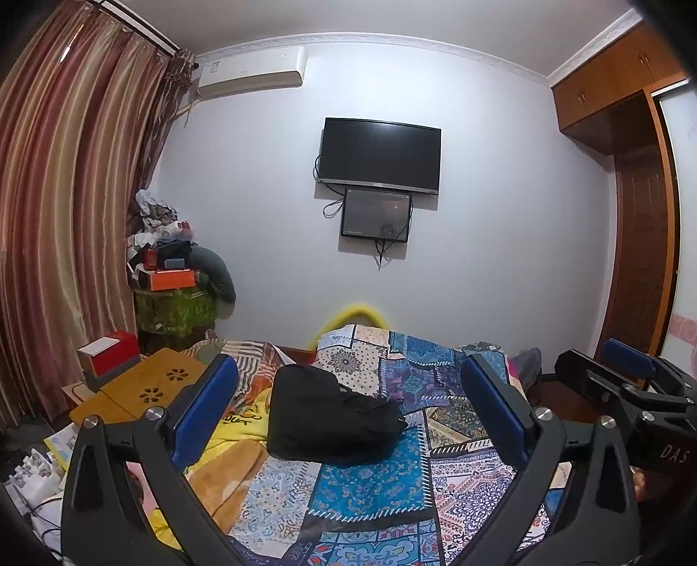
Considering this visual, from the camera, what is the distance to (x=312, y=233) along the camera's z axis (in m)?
1.595

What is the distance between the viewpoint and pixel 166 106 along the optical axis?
130.6cm

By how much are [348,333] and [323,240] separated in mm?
832

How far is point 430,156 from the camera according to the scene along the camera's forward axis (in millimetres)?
1411

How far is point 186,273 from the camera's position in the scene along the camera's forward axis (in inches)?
50.00

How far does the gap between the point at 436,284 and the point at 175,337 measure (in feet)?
5.269

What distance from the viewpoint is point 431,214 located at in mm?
1527

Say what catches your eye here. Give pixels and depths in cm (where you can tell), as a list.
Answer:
- cluttered stand [174, 296]: 124.2 cm
- yellow blanket [231, 439]: 41.9 cm
- patchwork bed cover [370, 483]: 39.6 cm
- wooden lap table [144, 392]: 55.7 cm
- wardrobe [641, 244]
- black garment [325, 416]: 49.7 cm

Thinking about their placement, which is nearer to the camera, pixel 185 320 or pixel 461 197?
pixel 185 320

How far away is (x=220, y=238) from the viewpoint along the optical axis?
1630 mm

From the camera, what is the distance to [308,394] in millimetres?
565

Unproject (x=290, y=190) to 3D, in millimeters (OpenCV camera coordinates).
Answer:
(-356, -561, 1558)

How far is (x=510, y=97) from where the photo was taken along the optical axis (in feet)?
4.364

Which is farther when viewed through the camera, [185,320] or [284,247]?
[284,247]

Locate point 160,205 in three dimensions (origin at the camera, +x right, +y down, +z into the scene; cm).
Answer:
(-134.8, -54.1, 152.1)

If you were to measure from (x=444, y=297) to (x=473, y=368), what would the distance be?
5.295 feet

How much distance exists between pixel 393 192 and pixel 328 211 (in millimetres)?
406

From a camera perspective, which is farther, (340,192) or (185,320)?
(340,192)
